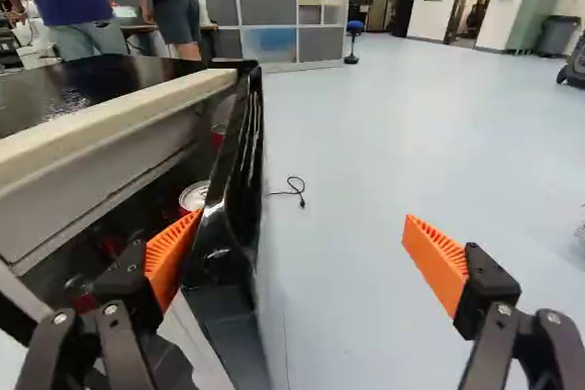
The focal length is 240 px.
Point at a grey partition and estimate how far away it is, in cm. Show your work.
Pixel: (271, 18)
Endpoints: (239, 3), (296, 3)
Apparent span = 296 - 239 = 57 px
True span ≈ 79.2 cm
Depth = focal length * true span / apparent span = 240 * 79.2 / 57 = 333.5 cm
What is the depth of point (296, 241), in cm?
108.6
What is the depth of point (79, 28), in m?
1.45
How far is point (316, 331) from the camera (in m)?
0.78
